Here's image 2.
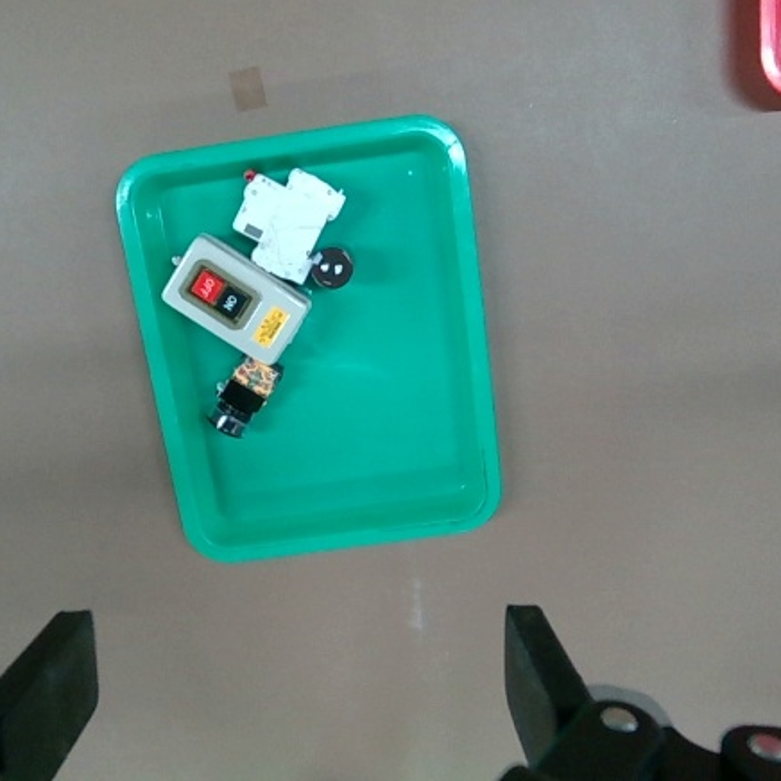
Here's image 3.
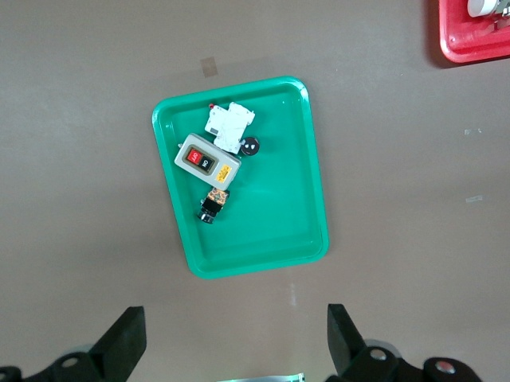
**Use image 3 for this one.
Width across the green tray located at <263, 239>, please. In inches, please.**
10.4

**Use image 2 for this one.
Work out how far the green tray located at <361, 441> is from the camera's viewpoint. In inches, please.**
23.0

